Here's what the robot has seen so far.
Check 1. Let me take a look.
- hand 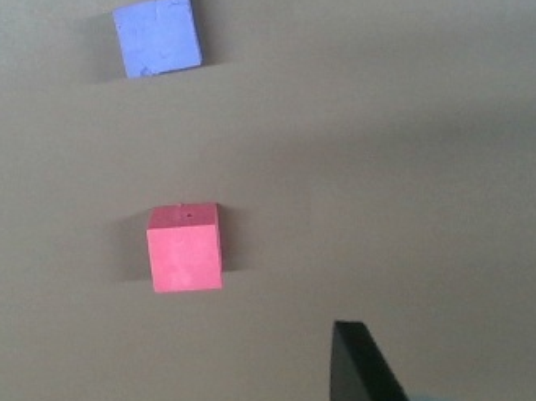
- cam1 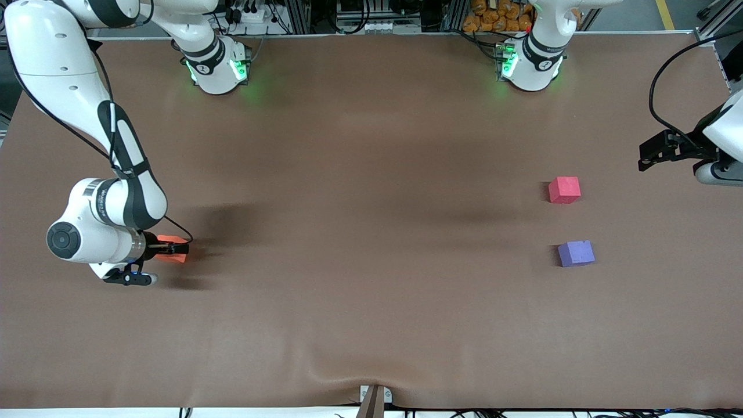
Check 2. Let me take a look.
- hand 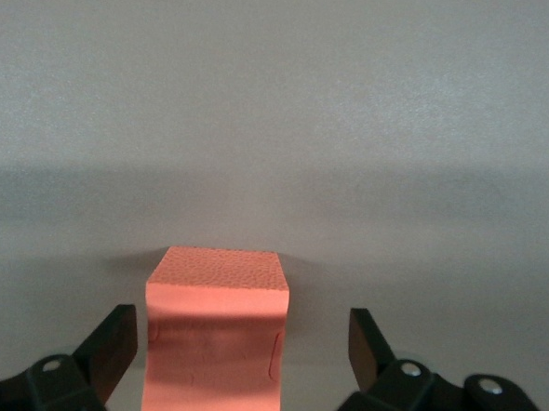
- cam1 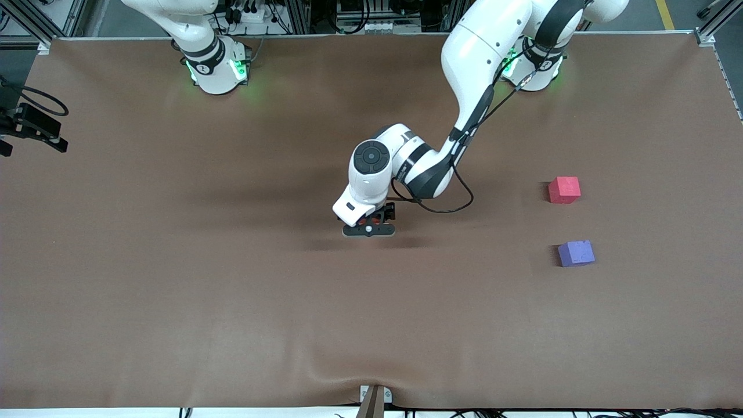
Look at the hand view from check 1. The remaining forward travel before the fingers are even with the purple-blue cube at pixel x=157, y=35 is 14.2 inches.
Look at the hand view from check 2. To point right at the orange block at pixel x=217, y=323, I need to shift 0.4 inches left and 0.5 inches up.
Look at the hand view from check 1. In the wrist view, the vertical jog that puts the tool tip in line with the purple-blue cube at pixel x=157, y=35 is 3.9 inches up.
